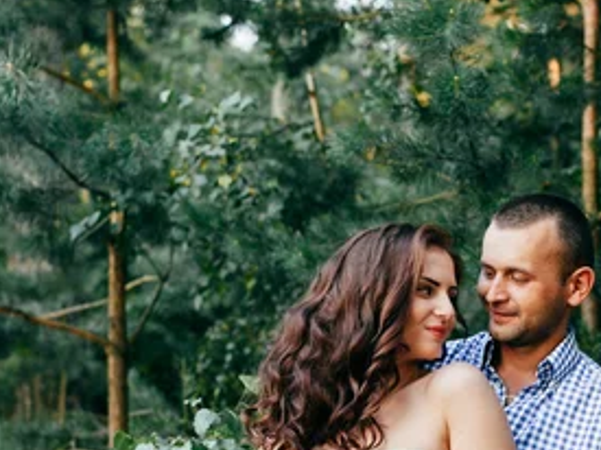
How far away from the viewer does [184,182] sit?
13.9ft

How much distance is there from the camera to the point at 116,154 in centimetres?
429

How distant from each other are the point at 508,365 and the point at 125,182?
84.5 inches

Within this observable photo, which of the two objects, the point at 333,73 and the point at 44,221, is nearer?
the point at 44,221

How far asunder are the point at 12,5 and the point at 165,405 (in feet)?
6.26

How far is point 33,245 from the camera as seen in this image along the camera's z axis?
5.04 metres

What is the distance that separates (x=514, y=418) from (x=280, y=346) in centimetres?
53

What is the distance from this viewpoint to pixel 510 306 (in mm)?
2498

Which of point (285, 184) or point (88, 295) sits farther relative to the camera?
point (88, 295)

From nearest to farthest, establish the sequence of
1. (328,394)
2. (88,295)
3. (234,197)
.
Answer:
(328,394), (234,197), (88,295)

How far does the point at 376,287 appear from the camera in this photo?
7.17 ft

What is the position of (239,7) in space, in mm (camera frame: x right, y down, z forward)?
(-248, -885, 4820)

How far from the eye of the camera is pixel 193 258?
16.2ft

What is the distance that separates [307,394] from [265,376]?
15 cm

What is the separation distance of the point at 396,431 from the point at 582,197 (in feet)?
7.35

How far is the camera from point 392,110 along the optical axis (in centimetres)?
384

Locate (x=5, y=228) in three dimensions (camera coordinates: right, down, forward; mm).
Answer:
(-1536, 21, 6100)

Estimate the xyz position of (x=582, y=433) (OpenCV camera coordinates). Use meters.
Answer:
(0.56, 0.42, 2.28)

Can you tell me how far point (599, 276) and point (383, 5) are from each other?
1493mm

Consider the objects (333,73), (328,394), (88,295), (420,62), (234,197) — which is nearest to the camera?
(328,394)

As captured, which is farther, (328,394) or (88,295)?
(88,295)

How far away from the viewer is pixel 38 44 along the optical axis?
4943 mm

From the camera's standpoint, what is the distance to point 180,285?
17.8ft
